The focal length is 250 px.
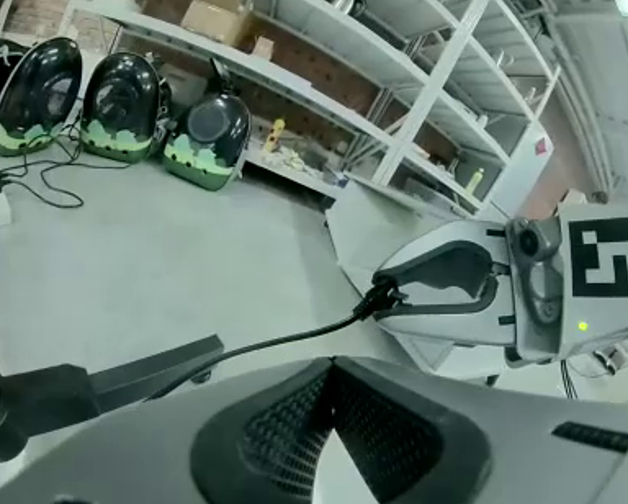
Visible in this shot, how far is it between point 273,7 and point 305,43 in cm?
42.8

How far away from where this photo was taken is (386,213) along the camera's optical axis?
96.3cm

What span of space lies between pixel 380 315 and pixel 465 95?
272.5cm

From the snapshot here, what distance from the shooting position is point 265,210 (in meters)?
1.179

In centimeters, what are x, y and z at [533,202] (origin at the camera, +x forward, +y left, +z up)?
(291.0, -332.0, 71.5)

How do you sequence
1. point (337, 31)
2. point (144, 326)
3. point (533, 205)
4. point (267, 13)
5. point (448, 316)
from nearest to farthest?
point (448, 316) < point (144, 326) < point (337, 31) < point (267, 13) < point (533, 205)

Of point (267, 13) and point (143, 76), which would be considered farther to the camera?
point (267, 13)

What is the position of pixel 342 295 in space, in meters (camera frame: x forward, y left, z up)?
(0.835, -0.097, -0.149)

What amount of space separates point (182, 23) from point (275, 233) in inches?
44.54

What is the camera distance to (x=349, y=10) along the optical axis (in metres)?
1.044

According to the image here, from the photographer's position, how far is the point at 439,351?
0.534 metres

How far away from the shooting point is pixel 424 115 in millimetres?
1328

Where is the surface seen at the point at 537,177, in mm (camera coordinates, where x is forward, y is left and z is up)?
(1839, -2191, 707)

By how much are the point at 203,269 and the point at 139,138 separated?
0.668 meters

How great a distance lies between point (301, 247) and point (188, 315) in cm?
59.2

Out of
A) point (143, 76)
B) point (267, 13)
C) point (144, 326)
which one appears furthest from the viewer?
point (267, 13)

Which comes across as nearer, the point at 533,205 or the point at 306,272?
the point at 306,272

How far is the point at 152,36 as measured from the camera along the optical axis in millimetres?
1233

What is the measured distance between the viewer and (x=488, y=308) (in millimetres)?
144

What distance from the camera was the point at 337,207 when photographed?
1.254m

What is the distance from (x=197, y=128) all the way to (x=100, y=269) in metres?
0.711

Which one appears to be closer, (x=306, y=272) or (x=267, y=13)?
(x=306, y=272)

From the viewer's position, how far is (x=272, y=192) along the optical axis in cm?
149.7
